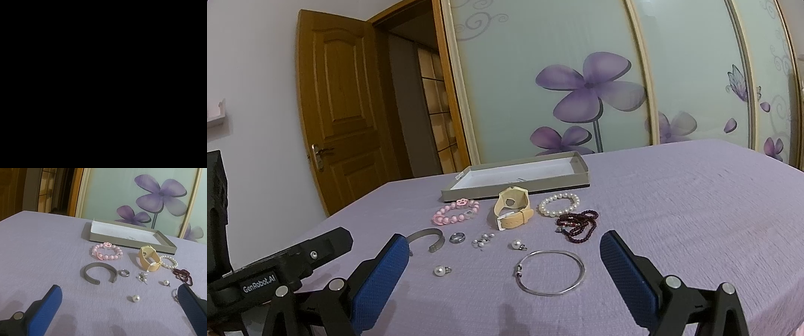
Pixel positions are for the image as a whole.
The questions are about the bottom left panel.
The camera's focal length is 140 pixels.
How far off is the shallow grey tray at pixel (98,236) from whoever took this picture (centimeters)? The depth is 40.0 centimeters.
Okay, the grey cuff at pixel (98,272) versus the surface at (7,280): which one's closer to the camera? The surface at (7,280) is nearer the lens.
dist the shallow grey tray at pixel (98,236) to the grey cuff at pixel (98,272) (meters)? 0.150 meters
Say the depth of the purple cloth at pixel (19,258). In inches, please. Depth: 10.4 inches.
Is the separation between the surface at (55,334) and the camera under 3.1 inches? No.
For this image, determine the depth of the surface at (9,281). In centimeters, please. I'd estimate 20.0 centimeters.
